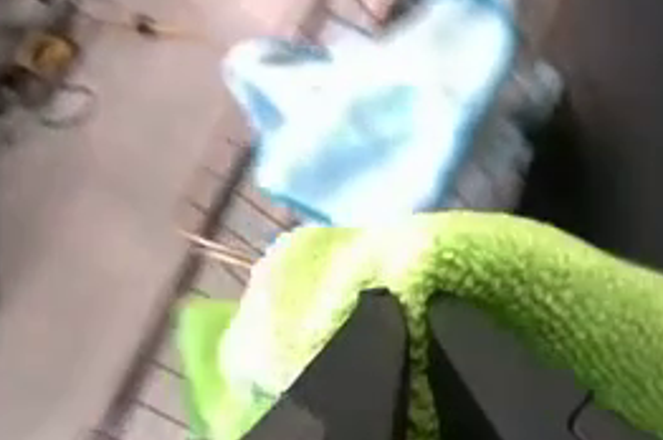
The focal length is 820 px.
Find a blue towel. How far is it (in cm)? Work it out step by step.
Location: (363, 110)
Opposite edges: (256, 154), (509, 64)
Size in pixels = sqrt((509 - 256)**2 + (154 - 64)**2) = 269 px
Real size ~ 19.4 cm
Distance = focal length * real size / size in pixels = 820 * 19.4 / 269 = 59.1 cm
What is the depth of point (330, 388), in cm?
7.7
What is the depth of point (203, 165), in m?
2.285
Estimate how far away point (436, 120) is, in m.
0.527
